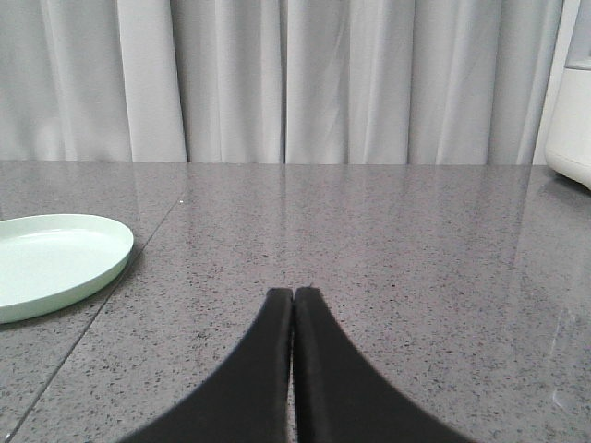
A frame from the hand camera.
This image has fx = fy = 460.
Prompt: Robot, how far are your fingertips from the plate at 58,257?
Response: Around 37.7 cm to the plate at 58,257.

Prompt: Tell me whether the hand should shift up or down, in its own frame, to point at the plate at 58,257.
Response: Move the gripper down.

